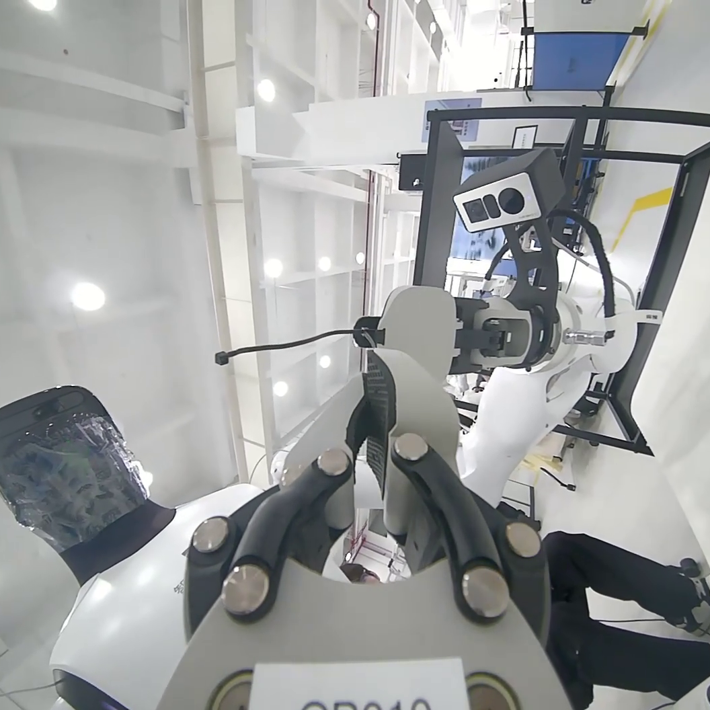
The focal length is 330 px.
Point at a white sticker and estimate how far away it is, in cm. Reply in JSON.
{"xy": [428, 684], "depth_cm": 4.6}
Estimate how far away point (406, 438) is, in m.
0.09
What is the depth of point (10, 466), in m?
0.36
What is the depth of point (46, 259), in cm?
228.1
